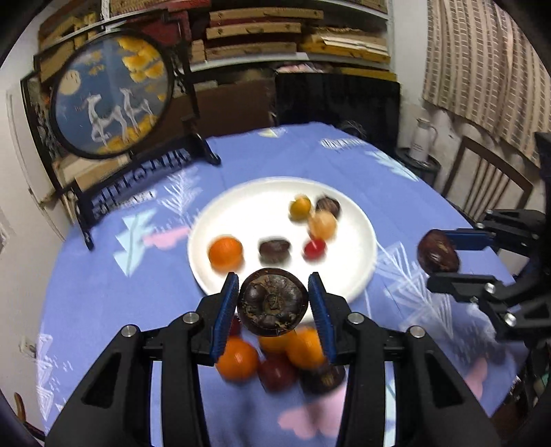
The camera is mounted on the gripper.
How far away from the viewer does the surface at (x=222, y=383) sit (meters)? 0.170 m.
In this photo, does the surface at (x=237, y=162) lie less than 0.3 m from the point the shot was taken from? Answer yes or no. No.
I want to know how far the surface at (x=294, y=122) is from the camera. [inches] 45.3 in.
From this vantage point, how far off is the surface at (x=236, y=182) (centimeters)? 44.7 cm.
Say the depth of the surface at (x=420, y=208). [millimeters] 340 mm.
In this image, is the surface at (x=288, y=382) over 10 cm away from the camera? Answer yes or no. Yes.
